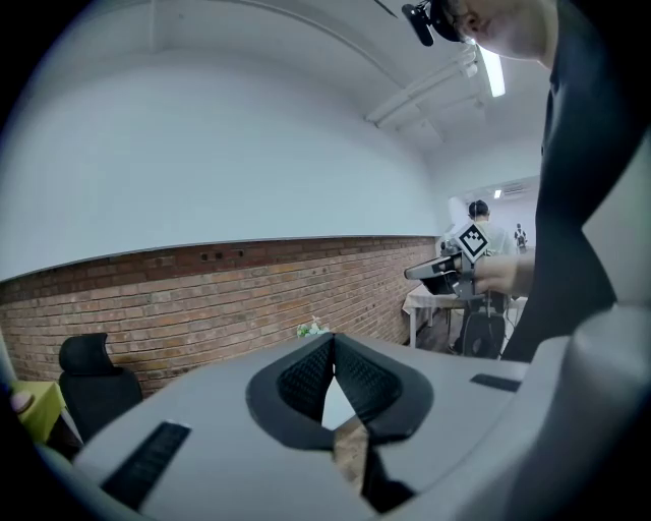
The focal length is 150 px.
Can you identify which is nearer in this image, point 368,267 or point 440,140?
point 368,267

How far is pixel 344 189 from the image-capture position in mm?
1078

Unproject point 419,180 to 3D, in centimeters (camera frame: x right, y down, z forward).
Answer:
(142.2, -122.9, 202.2)

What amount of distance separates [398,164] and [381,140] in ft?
1.162

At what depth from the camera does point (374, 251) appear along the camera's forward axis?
1445mm

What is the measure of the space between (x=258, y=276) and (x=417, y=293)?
5.444 feet

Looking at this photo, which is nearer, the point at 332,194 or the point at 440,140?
the point at 332,194

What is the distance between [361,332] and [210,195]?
1463 millimetres

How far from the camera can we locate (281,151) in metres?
0.804

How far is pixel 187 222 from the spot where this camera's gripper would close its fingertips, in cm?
79.4

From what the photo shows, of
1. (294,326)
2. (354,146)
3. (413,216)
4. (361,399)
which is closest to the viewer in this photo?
(361,399)

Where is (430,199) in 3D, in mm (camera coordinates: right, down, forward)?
(1754, -1021, 2237)

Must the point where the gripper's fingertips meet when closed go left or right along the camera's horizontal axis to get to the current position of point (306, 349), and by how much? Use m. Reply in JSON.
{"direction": "left", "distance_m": 0.021}

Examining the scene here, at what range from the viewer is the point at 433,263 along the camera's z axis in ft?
0.960

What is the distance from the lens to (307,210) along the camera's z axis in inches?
35.25

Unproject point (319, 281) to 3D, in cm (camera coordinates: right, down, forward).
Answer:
(-5.6, 15.4, 108.0)

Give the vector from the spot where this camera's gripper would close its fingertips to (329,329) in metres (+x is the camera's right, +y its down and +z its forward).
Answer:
(0.002, 0.470, 0.986)

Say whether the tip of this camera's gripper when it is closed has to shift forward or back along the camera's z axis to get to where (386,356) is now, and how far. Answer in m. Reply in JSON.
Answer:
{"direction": "back", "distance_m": 0.039}

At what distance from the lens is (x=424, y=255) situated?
2.180 m

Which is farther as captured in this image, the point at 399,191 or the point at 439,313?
the point at 439,313

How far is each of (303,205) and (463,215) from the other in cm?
305.1

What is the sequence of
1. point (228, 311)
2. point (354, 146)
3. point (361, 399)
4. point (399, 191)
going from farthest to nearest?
1. point (399, 191)
2. point (354, 146)
3. point (228, 311)
4. point (361, 399)

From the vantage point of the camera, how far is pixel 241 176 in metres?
0.677

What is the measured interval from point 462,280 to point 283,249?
35.07 inches

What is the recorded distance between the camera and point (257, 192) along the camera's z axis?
72.6 cm

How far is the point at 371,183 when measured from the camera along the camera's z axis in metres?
1.284

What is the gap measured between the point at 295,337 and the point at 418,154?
3.289 meters
